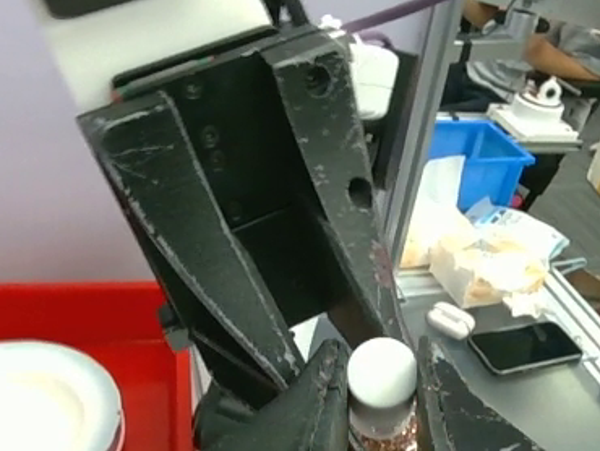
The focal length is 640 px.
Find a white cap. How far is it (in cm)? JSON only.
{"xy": [381, 365], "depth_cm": 13.3}
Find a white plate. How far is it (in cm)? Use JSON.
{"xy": [21, 401], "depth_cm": 60.4}
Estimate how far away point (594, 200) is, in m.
3.156
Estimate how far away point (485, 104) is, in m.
1.439
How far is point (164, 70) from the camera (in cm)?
16.8
